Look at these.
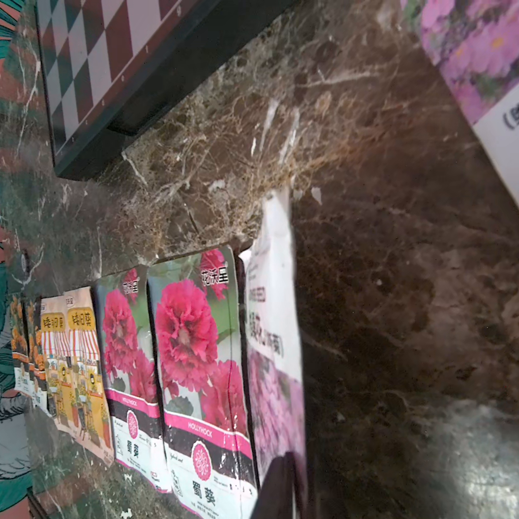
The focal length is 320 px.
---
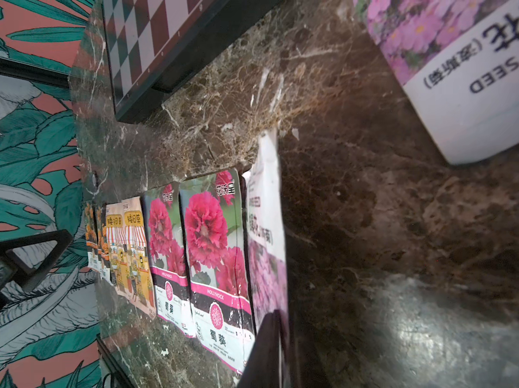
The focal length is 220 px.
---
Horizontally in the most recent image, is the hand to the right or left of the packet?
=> Right.
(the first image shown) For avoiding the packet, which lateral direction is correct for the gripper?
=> Right.
